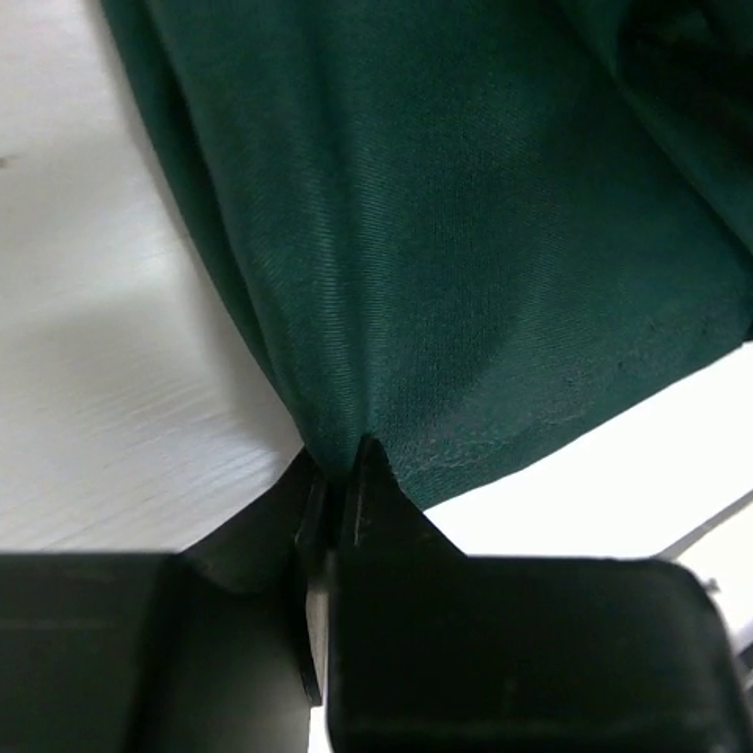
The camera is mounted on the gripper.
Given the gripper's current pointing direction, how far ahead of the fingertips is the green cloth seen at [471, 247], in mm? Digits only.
26
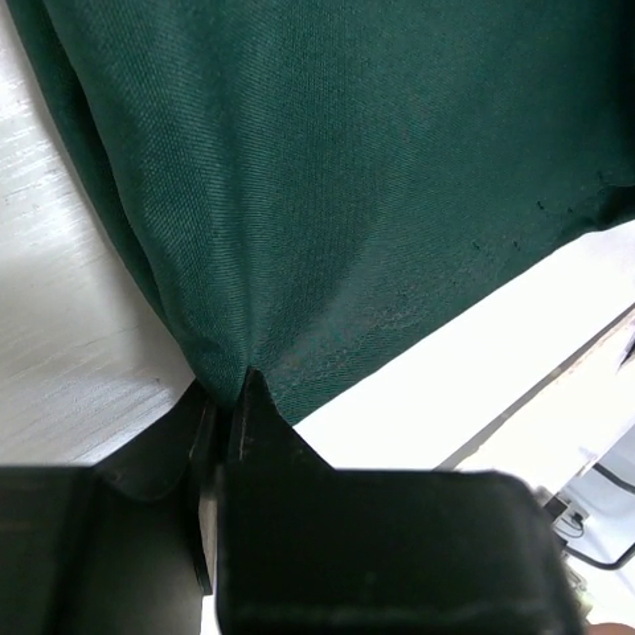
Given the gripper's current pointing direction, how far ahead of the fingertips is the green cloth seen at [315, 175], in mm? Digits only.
28
